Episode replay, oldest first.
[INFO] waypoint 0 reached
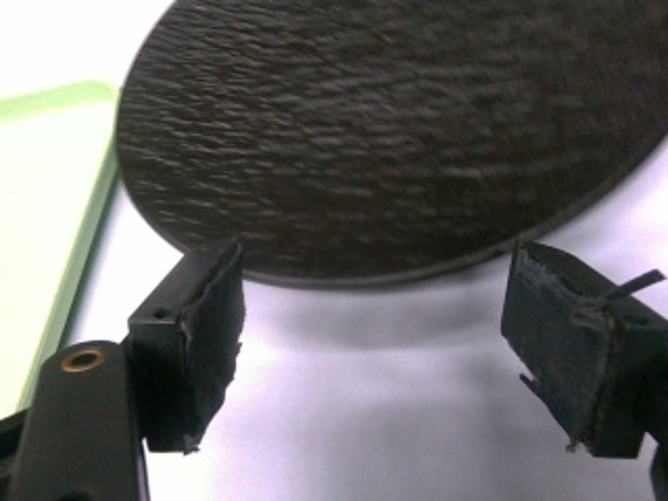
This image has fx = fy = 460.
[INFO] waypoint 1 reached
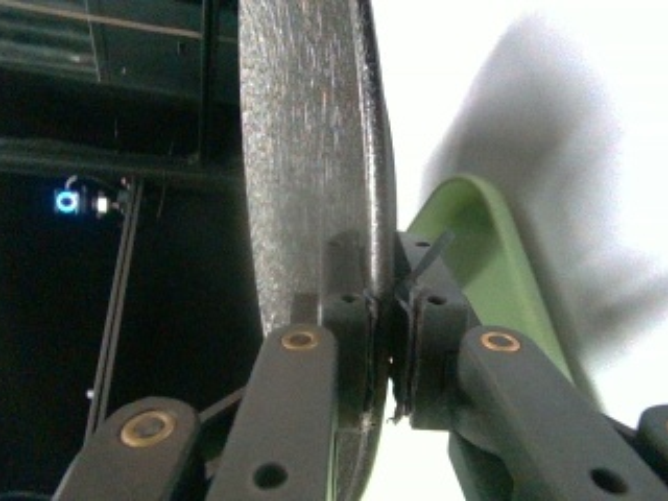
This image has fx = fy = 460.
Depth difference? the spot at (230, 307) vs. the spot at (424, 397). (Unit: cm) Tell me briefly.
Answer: Around 147.9 cm, I think.
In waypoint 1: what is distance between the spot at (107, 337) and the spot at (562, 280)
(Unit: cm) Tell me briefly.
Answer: Approximately 156.2 cm.
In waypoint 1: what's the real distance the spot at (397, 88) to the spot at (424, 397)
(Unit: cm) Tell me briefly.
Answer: Estimated: 24.7 cm.
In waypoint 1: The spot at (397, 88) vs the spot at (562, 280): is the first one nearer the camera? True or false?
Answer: false
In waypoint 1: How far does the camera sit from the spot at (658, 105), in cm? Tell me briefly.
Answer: Close to 11.6 cm.
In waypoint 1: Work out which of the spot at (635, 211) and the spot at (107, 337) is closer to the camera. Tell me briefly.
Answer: I'd say the spot at (635, 211).
